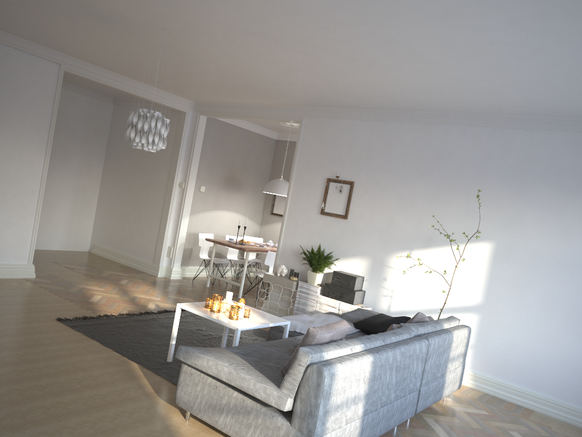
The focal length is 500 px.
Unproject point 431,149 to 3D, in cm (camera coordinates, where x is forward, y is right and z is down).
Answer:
(561, 157, -86)

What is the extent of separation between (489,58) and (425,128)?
2065 millimetres

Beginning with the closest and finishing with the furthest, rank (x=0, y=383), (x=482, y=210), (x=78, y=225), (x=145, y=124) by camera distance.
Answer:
1. (x=0, y=383)
2. (x=145, y=124)
3. (x=482, y=210)
4. (x=78, y=225)

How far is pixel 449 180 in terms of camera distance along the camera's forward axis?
546 centimetres

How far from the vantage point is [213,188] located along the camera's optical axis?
8.59 m

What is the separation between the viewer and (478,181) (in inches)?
208

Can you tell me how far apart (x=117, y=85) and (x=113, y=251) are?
3.06 m

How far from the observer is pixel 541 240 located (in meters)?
4.89

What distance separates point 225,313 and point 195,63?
2749 mm

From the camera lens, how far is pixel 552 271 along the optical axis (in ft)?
15.8

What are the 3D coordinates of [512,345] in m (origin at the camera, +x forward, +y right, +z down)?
(4.97, 2.19, 1.17)

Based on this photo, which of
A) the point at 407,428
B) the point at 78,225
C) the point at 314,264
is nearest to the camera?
the point at 407,428

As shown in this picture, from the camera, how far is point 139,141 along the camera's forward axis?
4251 millimetres

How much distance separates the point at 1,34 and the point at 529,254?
19.8 feet

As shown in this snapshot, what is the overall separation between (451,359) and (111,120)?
23.8ft

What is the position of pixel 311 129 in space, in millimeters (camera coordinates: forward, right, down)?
(6593, 264, -1268)

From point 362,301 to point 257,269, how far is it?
402 centimetres

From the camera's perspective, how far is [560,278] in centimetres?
477

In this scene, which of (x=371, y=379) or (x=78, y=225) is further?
(x=78, y=225)

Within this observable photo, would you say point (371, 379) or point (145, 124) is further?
point (145, 124)

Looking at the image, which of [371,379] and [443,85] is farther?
[443,85]

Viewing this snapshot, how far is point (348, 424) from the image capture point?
294 cm

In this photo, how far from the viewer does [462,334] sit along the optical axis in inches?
176
